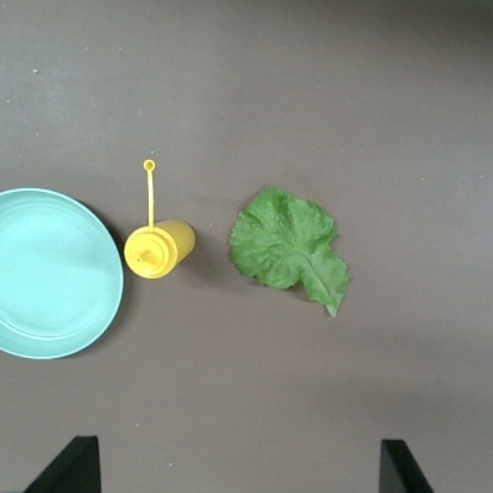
- 7.7 centimetres: is the leaf at pixel x=281, y=235 wider than that?
- yes
